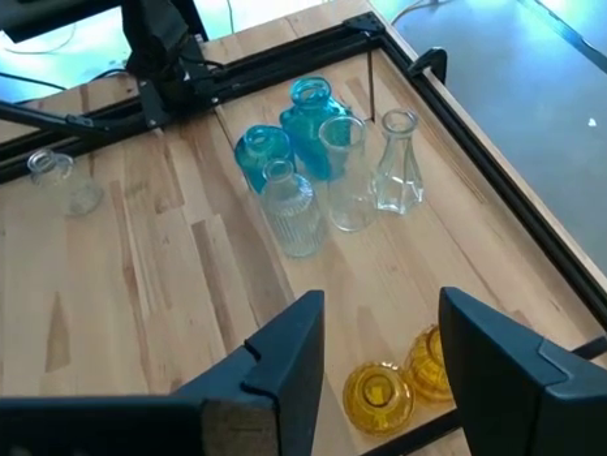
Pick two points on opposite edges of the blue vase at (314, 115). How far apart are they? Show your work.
Real size ~ 9.4 cm
Endpoints: (300, 159), (326, 81)
Size in pixels = sqrt((326 - 300)**2 + (159 - 81)**2) = 82 px
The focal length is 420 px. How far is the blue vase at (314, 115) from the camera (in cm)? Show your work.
Depth = focal length * real size / size in pixels = 420 * 9.4 / 82 = 48.1 cm
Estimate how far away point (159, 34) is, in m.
0.58
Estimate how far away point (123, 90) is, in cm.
76.9
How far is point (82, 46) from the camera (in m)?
2.29
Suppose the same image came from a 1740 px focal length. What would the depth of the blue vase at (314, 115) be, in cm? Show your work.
Depth = focal length * real size / size in pixels = 1740 * 9.4 / 82 = 199.5 cm
